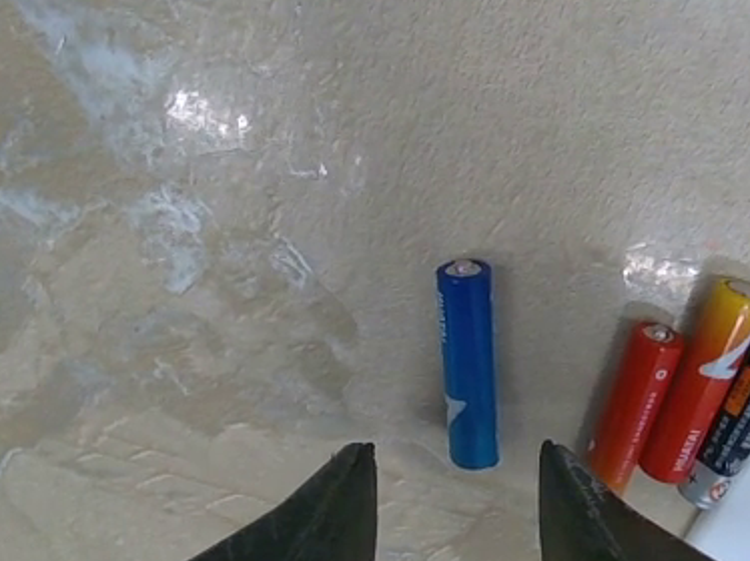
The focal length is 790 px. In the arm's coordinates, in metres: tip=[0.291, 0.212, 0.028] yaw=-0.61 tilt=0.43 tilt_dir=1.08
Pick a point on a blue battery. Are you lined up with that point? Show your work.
Blue battery: at (462, 279)
Where the gripper would land: (459, 433)
Offset right in the picture ≈ 0.001 m
Offset up in the picture ≈ 0.033 m
Picture right, in the arm's axes = (cos(yaw), sin(yaw)) = (cos(-0.61), sin(-0.61)) = (0.820, -0.573)
Picture up, in the arm's axes = (-sin(yaw), cos(yaw)) = (0.573, 0.820)
Move = offset right × picture right + offset up × picture up = 0.001 × (0.820, -0.573) + 0.033 × (0.573, 0.820) = (0.020, 0.026) m
New position = tip + move = (0.291, 0.212) + (0.020, 0.026) = (0.311, 0.238) m
Length of the move = √(0.020² + 0.026²) = 0.033 m
Lined up (within 0.02 m)? 0.033 ≥ 0.02, so no
